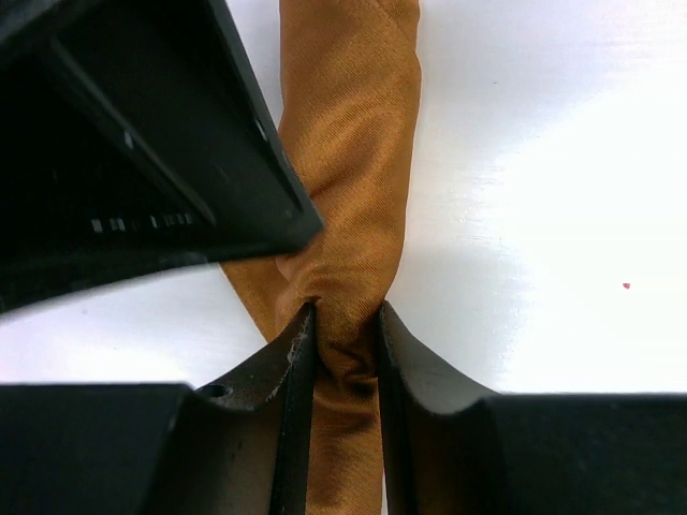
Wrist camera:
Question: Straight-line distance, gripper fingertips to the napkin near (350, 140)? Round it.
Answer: 0.06 m

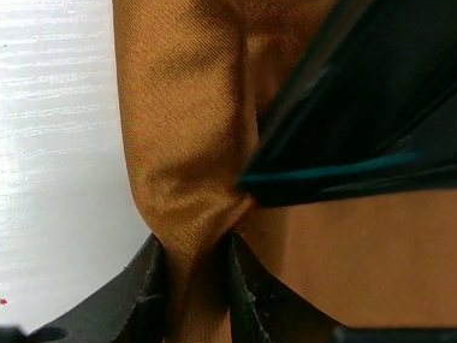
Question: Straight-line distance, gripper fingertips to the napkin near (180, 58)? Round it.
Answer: 0.06 m

